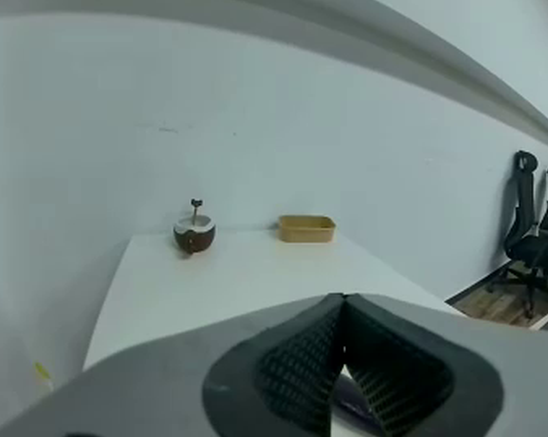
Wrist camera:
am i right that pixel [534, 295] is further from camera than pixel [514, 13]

yep

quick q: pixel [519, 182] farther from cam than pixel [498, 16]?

yep

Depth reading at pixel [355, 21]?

approximately 63.6 cm

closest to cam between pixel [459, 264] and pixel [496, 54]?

pixel [496, 54]

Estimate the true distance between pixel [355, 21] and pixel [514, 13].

approximately 119.4 cm

